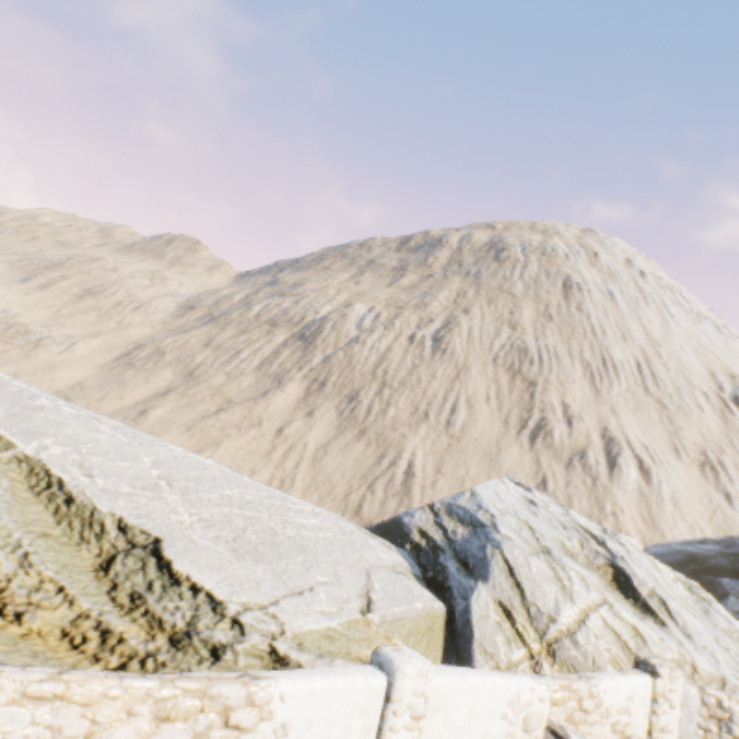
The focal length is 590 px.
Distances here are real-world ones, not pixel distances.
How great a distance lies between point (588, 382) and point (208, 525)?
4879 centimetres

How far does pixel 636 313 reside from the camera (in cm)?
6947

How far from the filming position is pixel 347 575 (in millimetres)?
12822

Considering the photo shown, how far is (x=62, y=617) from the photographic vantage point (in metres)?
9.85

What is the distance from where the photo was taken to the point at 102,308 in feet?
246

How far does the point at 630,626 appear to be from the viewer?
43.5 feet

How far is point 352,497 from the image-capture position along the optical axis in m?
41.0

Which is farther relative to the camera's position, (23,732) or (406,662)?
(406,662)

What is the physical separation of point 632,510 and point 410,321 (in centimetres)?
3013

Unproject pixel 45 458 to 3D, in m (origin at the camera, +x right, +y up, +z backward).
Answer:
(-5.88, -1.56, -11.59)

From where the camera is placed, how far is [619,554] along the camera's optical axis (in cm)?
1711

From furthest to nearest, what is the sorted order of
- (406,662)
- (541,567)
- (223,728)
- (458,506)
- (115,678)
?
(458,506), (541,567), (406,662), (223,728), (115,678)

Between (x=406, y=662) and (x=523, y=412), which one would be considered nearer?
(x=406, y=662)

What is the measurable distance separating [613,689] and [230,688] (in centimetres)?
742

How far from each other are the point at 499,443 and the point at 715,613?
96.2ft

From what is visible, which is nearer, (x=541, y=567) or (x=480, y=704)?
(x=480, y=704)

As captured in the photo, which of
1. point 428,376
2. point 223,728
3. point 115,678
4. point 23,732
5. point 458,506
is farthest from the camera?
point 428,376

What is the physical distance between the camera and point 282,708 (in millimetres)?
7713

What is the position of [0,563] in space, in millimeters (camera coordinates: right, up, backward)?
(-5620, -2923, -9978)

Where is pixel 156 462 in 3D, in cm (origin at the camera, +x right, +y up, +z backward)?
(-443, -188, -1318)

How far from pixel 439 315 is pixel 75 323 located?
41246mm

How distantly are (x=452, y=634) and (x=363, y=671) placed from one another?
5251mm

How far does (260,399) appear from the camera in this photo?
51.8m
